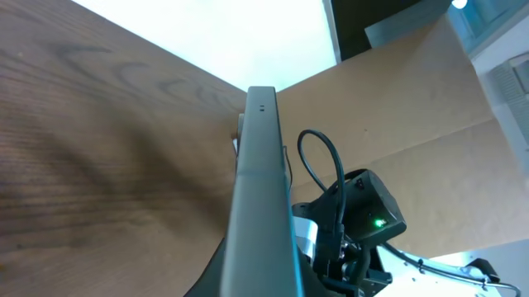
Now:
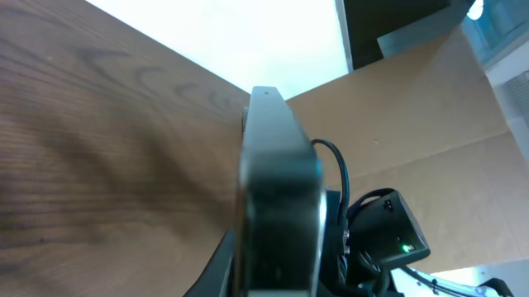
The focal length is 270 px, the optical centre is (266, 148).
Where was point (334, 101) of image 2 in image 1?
[323, 92]
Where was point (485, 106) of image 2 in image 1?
[471, 94]
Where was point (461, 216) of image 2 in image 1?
[450, 203]
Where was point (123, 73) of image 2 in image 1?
[103, 70]
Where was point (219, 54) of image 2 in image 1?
[204, 47]
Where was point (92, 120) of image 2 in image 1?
[71, 119]
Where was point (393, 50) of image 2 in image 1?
[380, 40]
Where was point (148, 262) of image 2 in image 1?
[136, 263]
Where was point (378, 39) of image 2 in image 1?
[366, 29]
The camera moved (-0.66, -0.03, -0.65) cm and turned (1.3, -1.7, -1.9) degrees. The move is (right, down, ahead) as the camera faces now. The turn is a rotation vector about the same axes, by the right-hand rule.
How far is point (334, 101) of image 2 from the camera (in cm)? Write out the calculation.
Match in image 1: (323, 92)
Lens distortion: small
Corrected for the turn = (323, 92) rotated by (-1.3, 1.7, 1.9) degrees = (333, 100)
Parallax in x = 333 - 334 = -1 px, too small to triangulate
Estimated depth: about 111.3 cm
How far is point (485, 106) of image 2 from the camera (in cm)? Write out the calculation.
Match in image 1: (471, 94)
Lens distortion: small
Corrected for the turn = (471, 94) rotated by (-1.3, 1.7, 1.9) degrees = (485, 106)
Parallax in x = 485 - 485 = 0 px, too small to triangulate
Estimated depth: about 90.0 cm
